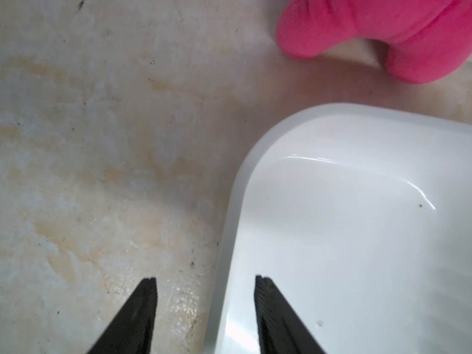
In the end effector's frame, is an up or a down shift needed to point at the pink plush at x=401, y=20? Up.
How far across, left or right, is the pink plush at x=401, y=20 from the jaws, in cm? Right by 9.2 cm.
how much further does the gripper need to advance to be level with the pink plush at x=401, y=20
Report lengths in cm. 6.3 cm.
